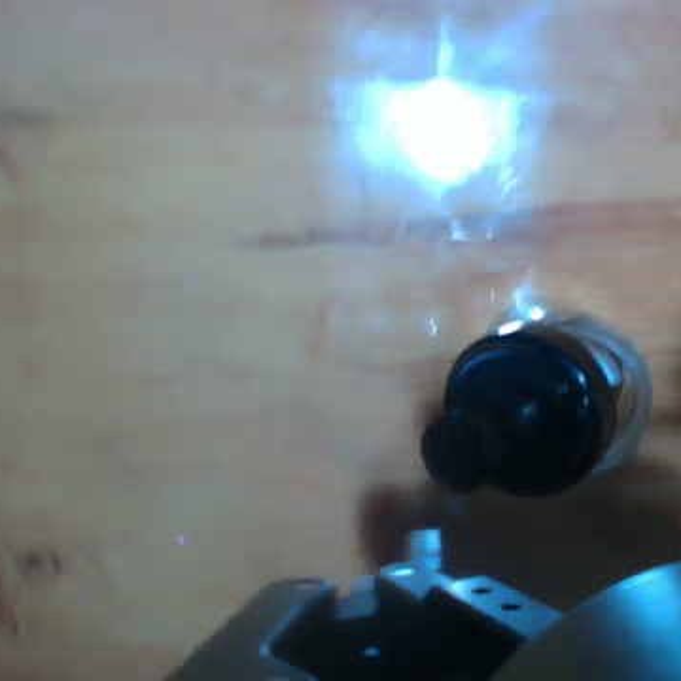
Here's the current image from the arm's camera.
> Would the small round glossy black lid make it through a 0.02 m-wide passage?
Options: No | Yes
No
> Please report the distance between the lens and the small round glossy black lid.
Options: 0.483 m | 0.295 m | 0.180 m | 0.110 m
0.295 m
